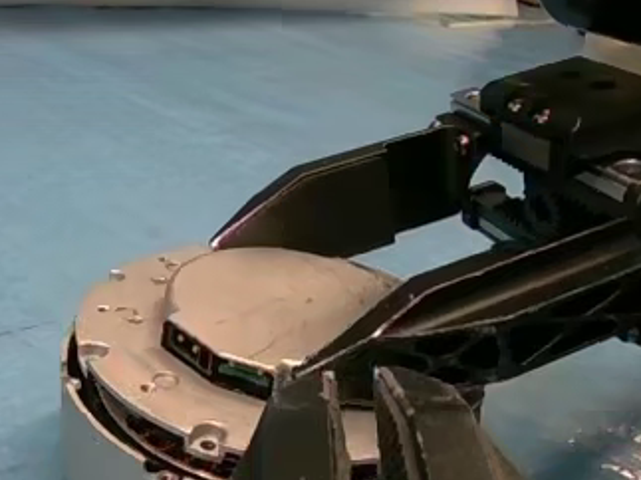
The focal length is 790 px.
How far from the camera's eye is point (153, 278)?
0.18 meters

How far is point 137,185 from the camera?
1.139 feet

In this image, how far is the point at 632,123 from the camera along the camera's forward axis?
16.3 cm

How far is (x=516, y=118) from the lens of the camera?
174 millimetres

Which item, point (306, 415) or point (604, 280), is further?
point (604, 280)

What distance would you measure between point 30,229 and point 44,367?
0.09 meters

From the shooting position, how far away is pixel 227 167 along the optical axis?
39.0cm

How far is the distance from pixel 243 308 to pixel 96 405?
0.114ft

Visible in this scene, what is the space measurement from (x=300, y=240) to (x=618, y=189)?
0.07 m

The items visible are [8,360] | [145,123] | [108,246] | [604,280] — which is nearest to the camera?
[604,280]

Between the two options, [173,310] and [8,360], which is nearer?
[173,310]

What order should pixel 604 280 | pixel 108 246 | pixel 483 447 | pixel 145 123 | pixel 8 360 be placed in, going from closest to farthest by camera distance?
pixel 483 447 < pixel 604 280 < pixel 8 360 < pixel 108 246 < pixel 145 123

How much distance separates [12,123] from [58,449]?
0.818ft

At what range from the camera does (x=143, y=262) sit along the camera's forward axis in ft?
0.61

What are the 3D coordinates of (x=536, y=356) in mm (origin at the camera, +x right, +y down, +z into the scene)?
(41, 22, 149)

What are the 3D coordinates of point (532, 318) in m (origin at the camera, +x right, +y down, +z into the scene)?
(0.038, 0.015, 0.143)

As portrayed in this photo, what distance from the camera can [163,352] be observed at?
154 millimetres

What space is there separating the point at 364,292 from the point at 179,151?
0.25m

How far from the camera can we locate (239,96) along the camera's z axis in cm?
50.2

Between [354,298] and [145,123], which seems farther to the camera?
[145,123]

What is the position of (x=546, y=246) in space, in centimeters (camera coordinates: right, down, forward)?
(4.3, 0.2, 15.0)

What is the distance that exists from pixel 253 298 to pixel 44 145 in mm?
244

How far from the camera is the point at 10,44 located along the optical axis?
0.52 metres
